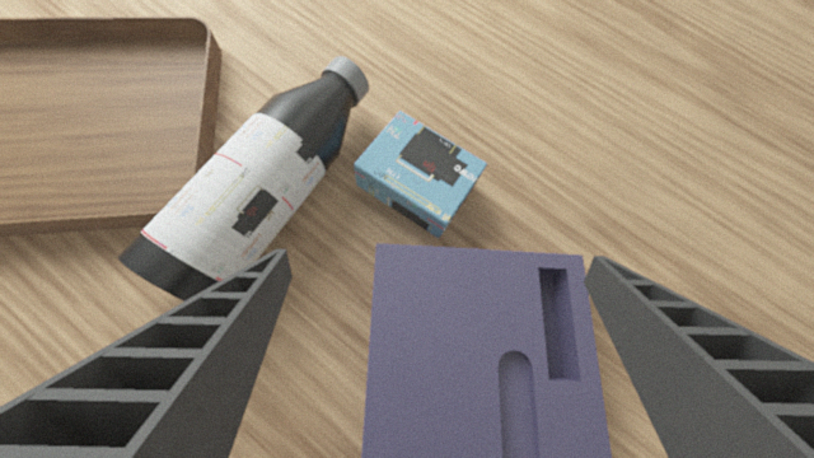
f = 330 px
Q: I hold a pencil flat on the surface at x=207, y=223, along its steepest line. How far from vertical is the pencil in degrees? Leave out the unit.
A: 71
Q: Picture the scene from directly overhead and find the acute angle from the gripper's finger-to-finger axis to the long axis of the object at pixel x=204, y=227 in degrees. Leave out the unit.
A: 60
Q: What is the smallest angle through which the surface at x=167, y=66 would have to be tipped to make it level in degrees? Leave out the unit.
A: 0
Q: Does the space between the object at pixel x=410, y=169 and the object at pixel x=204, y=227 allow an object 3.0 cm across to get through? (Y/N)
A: N
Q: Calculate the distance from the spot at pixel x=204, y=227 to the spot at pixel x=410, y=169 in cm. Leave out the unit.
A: 11.4
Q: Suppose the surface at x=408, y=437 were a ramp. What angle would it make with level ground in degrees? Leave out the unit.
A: 0
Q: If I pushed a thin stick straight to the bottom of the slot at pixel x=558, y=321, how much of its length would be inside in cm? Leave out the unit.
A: 1.7
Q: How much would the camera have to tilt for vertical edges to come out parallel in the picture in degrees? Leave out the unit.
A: 70
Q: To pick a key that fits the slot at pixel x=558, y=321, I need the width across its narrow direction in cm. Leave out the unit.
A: 1.8
